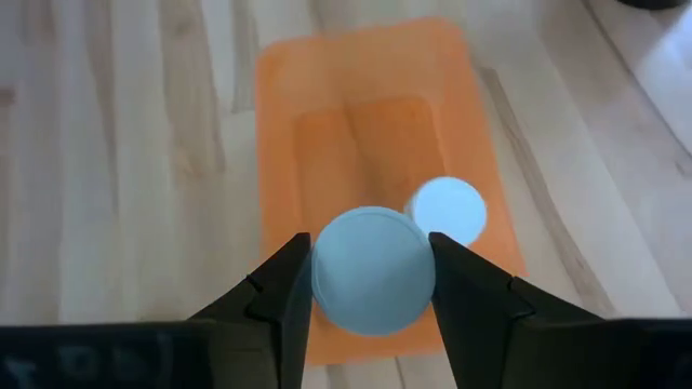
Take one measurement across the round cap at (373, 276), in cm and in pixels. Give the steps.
Physical size ≈ 3.5 cm
Opposite edges: (373, 206), (373, 335)
Apparent size = 335 - 206 = 129 px
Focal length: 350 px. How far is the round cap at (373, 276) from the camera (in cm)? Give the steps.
Distance from the camera = focal length × physical size / apparent size = 350 × 3.5 / 129 = 9.5 cm
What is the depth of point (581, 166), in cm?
24.4
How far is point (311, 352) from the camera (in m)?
0.225
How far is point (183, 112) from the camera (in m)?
0.285
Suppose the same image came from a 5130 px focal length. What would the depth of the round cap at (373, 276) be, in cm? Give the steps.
Distance from the camera = focal length × physical size / apparent size = 5130 × 3.5 / 129 = 139.2 cm
